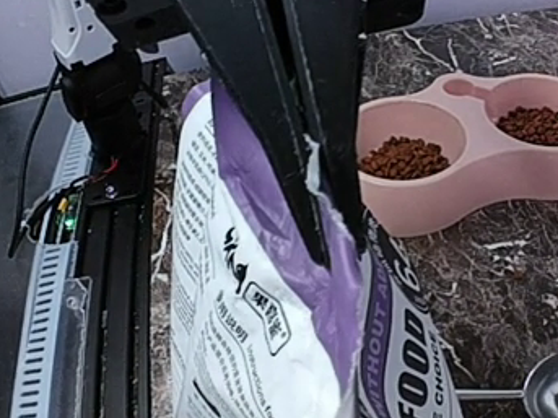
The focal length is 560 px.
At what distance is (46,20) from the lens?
74.5cm

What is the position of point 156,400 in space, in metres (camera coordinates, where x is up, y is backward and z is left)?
(-0.150, -0.414, 0.097)

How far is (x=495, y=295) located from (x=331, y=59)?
363mm

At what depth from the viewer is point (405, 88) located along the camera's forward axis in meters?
0.655

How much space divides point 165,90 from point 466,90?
403mm

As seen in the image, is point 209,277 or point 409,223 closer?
point 209,277

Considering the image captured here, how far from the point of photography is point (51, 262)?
0.534m

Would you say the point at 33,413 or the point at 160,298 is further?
the point at 160,298

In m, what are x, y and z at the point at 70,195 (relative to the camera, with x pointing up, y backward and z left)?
(0.012, -0.606, 0.237)

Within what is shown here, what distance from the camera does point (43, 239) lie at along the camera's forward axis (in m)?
0.562

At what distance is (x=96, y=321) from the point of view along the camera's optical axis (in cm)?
47.6

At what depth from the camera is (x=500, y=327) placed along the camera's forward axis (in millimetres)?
408

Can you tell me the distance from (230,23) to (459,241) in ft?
1.304

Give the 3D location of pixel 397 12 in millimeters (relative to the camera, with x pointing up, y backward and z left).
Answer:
(64, -171, -38)

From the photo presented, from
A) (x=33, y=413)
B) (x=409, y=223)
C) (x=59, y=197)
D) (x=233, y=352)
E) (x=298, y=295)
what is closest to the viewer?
(x=298, y=295)

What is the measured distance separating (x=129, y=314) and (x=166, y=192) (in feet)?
0.513

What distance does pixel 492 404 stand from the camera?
1.192ft

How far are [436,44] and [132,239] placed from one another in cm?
48.0

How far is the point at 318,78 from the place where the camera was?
0.125 m

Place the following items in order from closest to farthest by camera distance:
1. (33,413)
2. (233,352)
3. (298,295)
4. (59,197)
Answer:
(298,295)
(233,352)
(33,413)
(59,197)

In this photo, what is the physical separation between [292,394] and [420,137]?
1.515 ft

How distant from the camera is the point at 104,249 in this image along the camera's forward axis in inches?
21.20
